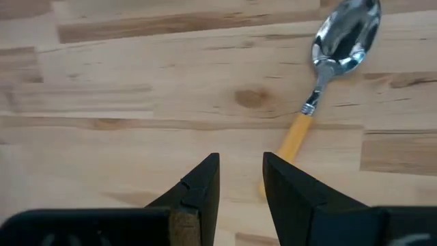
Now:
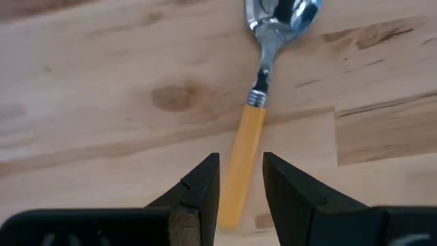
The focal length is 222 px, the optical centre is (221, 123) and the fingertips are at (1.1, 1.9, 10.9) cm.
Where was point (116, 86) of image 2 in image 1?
[212, 84]
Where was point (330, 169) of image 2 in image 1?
[353, 172]
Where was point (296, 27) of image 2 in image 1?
[345, 67]
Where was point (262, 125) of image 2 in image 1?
[308, 129]
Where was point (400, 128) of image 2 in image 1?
[416, 152]
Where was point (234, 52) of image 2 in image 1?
[298, 76]
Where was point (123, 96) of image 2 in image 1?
[215, 91]
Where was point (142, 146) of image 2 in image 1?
[219, 127]
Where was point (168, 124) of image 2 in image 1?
[242, 115]
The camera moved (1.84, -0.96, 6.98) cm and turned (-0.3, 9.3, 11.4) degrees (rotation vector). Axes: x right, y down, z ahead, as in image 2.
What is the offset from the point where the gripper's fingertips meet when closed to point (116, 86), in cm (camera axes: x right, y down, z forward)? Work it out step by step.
In image 1: (212, 84)
Lens distortion: small
With the camera's turn undone = (212, 84) rotated by (0.3, -9.3, -11.4) degrees = (168, 88)
Disparity in x = 168 - 116 = 52 px
Pixels from centre = 168 - 221 = -53 px
Depth = (focal length * move right - pixels from centre * move ahead) / disparity = (222 * 1.84 - (-53) * 6.98) / 52 = (408.48 - (-369.94)) / 52 = 778.42 / 52 = 15.0 cm
Right of the camera = (x - centre x) * depth / focal length = (116 - 221) * 15.0 / 222 = -7.1 cm
Down from the camera = (y - centre y) * depth / focal length = (86 - 123) * 15.0 / 222 = -2.5 cm
Offset = (right, down, depth) - fingertips = (-7.1, -2.5, 15.0) - (1.1, 1.9, 10.9) = (-8.2, -4.4, 4.1) cm
Would closing now pinch that exact spot? no
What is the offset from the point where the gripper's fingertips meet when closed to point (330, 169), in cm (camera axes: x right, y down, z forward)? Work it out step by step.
In image 1: (353, 172)
Lens distortion: small
With the camera's turn undone = (353, 172) rotated by (0.3, -9.3, -11.4) degrees = (314, 145)
Disparity in y = 145 - 169 = -24 px
Pixels from centre = 145 - 123 = 22 px
Depth = (focal length * move down - pixels from centre * move ahead) / disparity = (222 * (-0.96) - 22 * 6.98) / (-24) = (-213.12 - 153.56) / (-24) = -366.68 / (-24) = 15.3 cm
Right of the camera = (x - centre x) * depth / focal length = (330 - 221) * 15.3 / 222 = 7.5 cm
Down from the camera = (y - centre y) * depth / focal length = (169 - 123) * 15.3 / 222 = 3.2 cm
Offset = (right, down, depth) - fingertips = (7.5, 3.2, 15.3) - (1.1, 1.9, 10.9) = (6.4, 1.3, 4.4) cm
Would closing now pinch that exact spot? no
